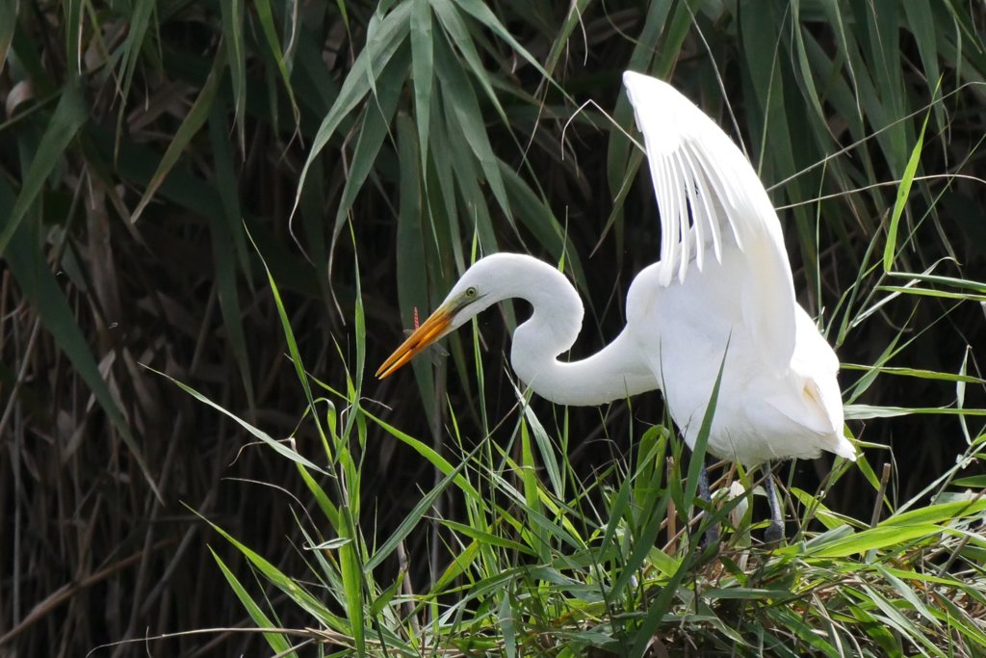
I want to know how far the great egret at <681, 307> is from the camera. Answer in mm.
2393 mm

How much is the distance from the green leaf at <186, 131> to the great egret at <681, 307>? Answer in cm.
68.7 cm

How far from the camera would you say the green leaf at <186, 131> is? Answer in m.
2.589 m

